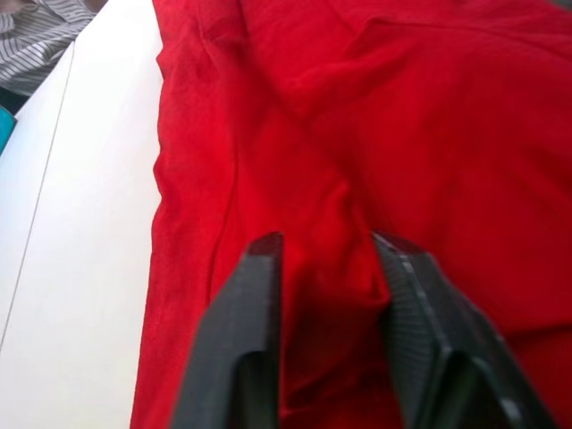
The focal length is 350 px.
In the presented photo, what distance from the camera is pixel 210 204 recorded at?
0.522 ft

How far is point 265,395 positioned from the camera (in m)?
0.062

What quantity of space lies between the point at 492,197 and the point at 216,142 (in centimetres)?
11.9

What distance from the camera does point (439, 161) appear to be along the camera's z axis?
0.371 feet

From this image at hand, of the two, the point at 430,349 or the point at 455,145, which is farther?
the point at 455,145

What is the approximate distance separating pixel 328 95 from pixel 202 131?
71mm

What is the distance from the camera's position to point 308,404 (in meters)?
0.080

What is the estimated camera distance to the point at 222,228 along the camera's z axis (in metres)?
0.145

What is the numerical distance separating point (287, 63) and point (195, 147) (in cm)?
6.3

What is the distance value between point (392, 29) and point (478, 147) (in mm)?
73

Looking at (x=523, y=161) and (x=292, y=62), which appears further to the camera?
(x=292, y=62)

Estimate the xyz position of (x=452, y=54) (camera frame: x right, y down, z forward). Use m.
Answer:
(0.062, -0.059, 0.129)

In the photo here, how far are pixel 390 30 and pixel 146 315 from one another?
165 mm

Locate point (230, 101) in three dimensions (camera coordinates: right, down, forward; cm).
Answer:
(-2.6, -5.1, 16.0)

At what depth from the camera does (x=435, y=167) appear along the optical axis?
0.370ft

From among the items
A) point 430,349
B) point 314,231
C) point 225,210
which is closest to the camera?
point 430,349

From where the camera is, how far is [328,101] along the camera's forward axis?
14.6 cm

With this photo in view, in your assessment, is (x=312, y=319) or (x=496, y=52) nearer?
(x=312, y=319)

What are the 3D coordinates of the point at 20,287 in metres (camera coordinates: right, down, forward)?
(-0.199, 0.055, 0.260)

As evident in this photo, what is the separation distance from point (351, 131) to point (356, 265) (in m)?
0.066

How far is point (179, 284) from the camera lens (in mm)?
151

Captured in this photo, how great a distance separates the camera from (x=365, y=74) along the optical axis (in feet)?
0.472

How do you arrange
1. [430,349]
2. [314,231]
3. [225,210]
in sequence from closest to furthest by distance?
[430,349] < [314,231] < [225,210]
